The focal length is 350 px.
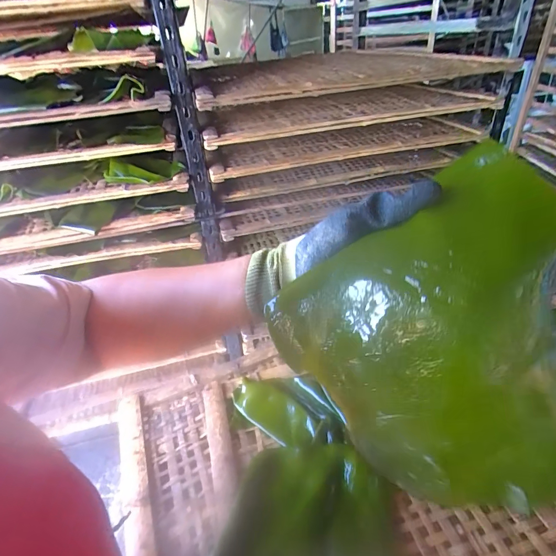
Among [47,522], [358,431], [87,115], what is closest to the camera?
[47,522]

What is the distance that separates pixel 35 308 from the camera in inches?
10.29

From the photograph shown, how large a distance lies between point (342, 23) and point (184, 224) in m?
2.18

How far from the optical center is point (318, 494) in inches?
18.03

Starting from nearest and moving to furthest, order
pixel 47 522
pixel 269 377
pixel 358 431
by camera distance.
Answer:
1. pixel 47 522
2. pixel 358 431
3. pixel 269 377

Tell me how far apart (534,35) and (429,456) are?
263.6 cm

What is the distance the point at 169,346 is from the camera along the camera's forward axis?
0.33 metres

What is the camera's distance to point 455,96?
0.90 m

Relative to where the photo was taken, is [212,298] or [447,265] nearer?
[447,265]

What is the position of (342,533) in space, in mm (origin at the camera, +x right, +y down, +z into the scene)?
(77, 306, 423)

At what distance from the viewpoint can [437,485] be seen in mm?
274

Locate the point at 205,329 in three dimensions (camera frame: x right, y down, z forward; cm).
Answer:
(-6.8, 4.8, 32.9)

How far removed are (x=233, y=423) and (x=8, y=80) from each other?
855 millimetres

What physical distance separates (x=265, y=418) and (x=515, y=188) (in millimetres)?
469

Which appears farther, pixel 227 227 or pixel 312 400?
pixel 227 227

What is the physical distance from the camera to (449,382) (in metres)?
0.25

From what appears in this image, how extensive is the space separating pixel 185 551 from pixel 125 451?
181mm

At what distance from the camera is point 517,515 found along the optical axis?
41.1 cm

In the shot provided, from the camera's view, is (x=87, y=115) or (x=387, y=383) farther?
(x=87, y=115)

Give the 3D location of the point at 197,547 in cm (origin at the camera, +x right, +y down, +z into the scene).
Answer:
(-10.2, 34.2, 44.8)

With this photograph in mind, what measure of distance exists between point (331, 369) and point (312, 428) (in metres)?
0.31

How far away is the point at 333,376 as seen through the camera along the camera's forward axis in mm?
265

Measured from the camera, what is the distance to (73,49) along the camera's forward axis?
69.2 centimetres
